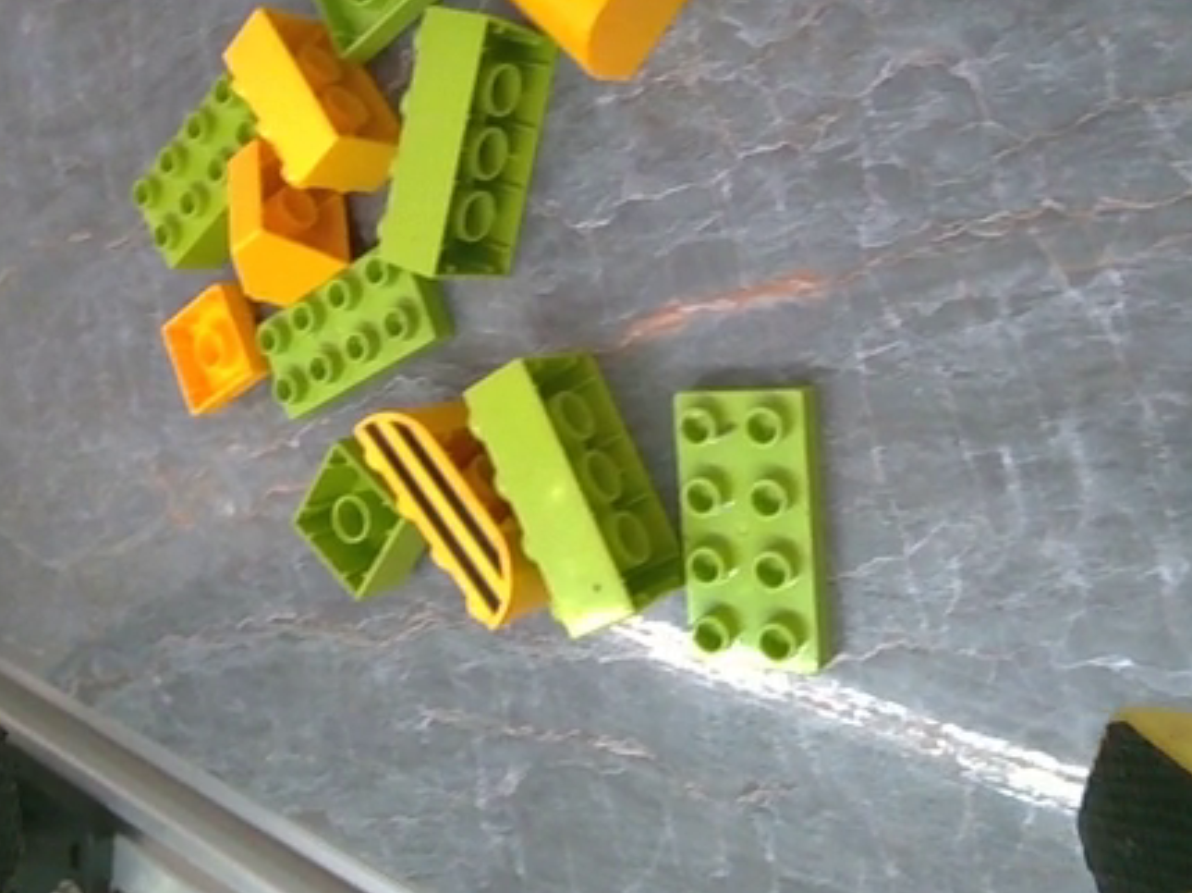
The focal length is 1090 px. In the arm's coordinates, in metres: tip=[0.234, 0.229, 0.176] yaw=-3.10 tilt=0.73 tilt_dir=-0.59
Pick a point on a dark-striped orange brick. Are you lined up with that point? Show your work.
Dark-striped orange brick: pixel (444, 503)
Spot straight below the gripper: (999, 488)
Offset right in the image ≈ -0.120 m
Offset up in the image ≈ -0.010 m
Image right, in the arm's axes = (cos(yaw), sin(yaw)) = (cos(-3.10), sin(-3.10)) = (-0.999, -0.042)
Image up, in the arm's axes = (-sin(yaw), cos(yaw)) = (0.042, -0.999)
Move = offset right × image right + offset up × image up = -0.120 × (-0.999, -0.042) + (-0.010) × (0.042, -0.999) = (0.119, 0.015) m
Target = tip + move = (0.234, 0.229) + (0.119, 0.015) = (0.353, 0.244) m
Distance to move = √(0.119² + 0.015²) = 0.120 m
Lined up (within 0.02 m)? 0.120 ≥ 0.02, so no
